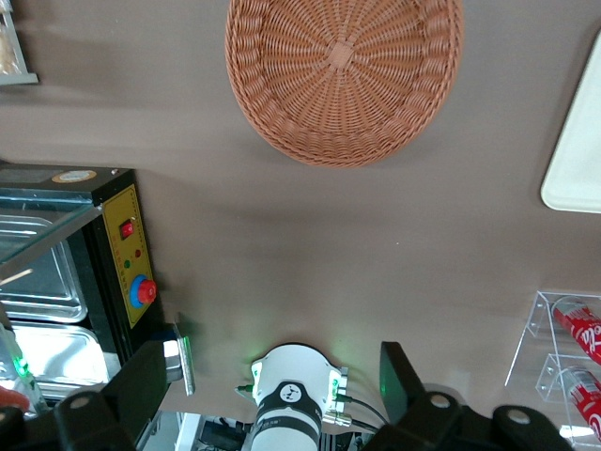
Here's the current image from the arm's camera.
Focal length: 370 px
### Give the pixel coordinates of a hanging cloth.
I can't tell, because I don't see any hanging cloth.

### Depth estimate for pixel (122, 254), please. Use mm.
The depth is 580 millimetres.

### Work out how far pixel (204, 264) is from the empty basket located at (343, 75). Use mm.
roughly 401 millimetres

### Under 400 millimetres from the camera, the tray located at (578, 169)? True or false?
false

